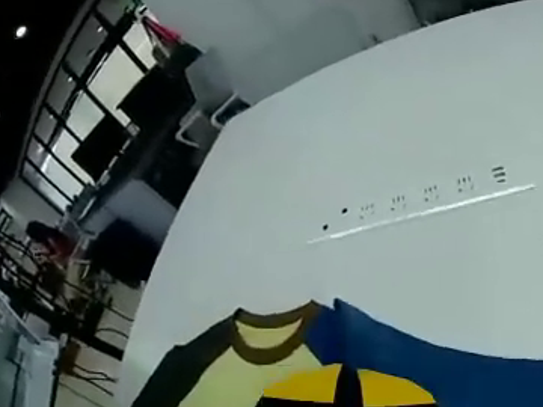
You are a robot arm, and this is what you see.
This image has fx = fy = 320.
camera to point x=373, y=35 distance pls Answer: 211.0 cm
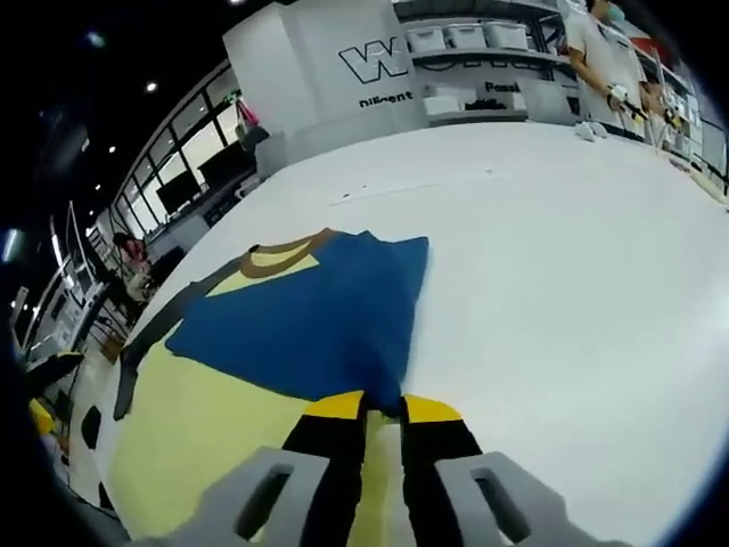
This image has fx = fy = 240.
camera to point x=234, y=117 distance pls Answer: 224.8 cm
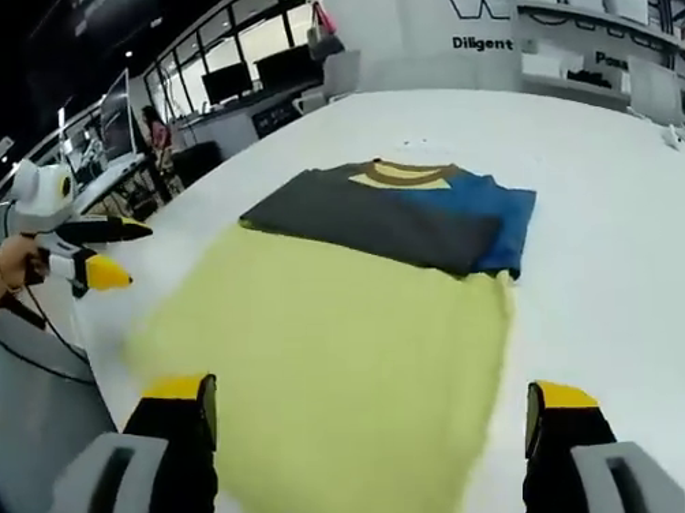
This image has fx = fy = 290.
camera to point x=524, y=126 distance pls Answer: 46.8 cm
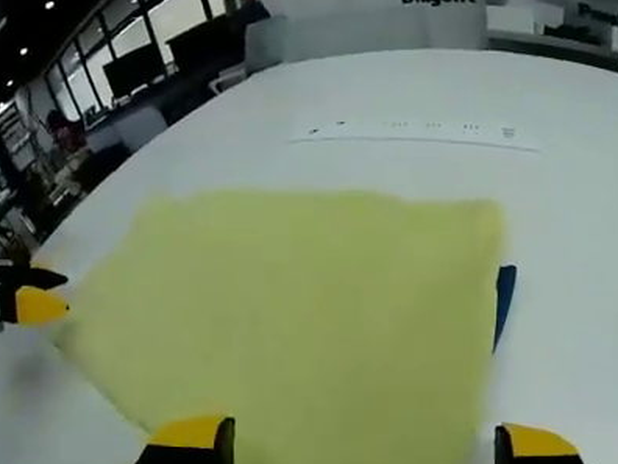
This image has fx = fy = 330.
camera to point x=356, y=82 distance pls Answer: 57.3 cm
